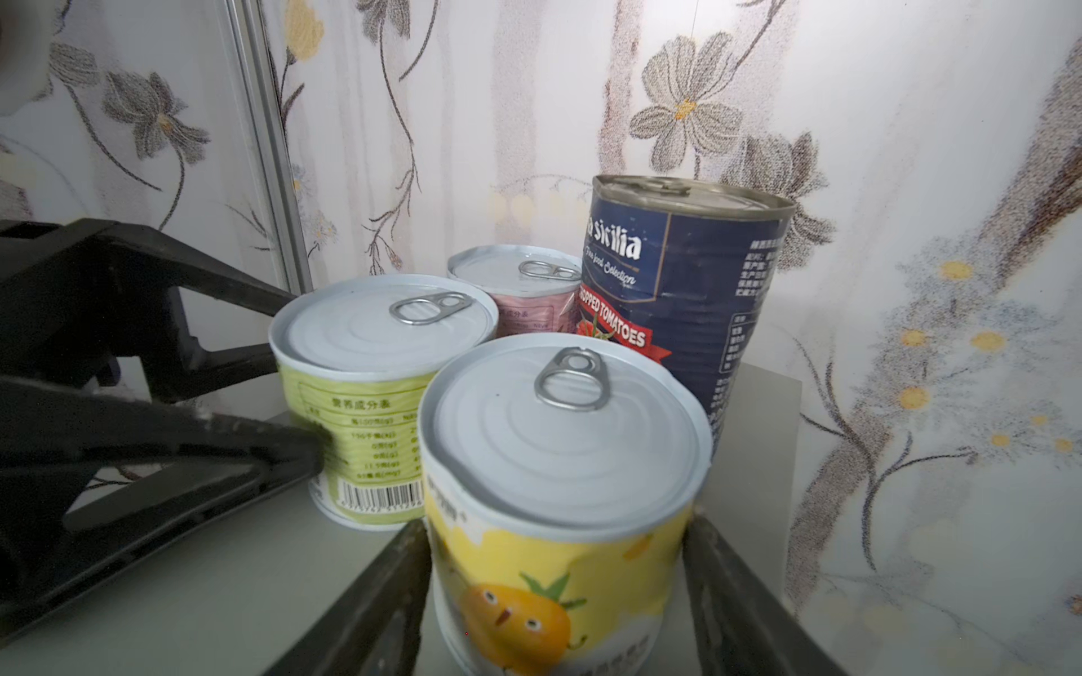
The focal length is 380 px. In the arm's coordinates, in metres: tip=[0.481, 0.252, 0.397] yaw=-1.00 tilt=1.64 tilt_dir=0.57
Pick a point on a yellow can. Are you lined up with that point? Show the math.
Yellow can: at (562, 445)
Spot straight below the gripper: (551, 542)
Error right in the picture ≈ 0.001 m
Error up in the picture ≈ 0.005 m
Picture right, in the arm's axes = (cos(yaw), sin(yaw)) = (cos(-1.00), sin(-1.00)) = (0.540, -0.841)
Picture up, in the arm's axes = (-sin(yaw), cos(yaw)) = (0.841, 0.540)
Move = error right × picture right + error up × picture up = 0.001 × (0.540, -0.841) + 0.005 × (0.841, 0.540) = (0.005, 0.002) m
Goal = tip + move = (0.481, 0.252) + (0.005, 0.002) = (0.486, 0.254) m
Distance to move = √(0.005² + 0.002²) = 0.005 m
Lined up (within 0.02 m)? 0.005 < 0.02, so yes
